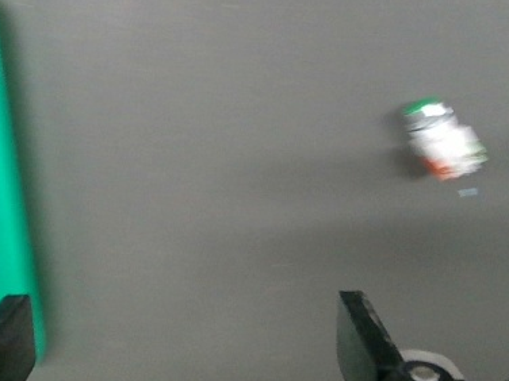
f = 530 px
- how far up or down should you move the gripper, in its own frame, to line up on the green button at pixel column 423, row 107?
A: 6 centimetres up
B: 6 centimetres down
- A
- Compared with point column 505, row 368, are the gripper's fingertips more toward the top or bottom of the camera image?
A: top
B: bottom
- A
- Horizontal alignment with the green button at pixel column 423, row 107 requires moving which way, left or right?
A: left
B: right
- B
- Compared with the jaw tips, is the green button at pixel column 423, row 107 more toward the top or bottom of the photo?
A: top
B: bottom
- A
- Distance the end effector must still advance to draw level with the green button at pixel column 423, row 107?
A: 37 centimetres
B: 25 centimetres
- B
